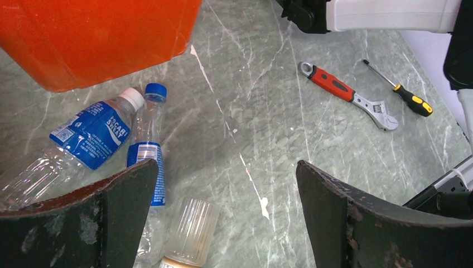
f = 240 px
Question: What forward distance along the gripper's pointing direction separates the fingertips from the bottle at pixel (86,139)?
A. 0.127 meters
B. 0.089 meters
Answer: B

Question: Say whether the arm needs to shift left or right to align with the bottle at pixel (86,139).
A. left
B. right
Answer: A

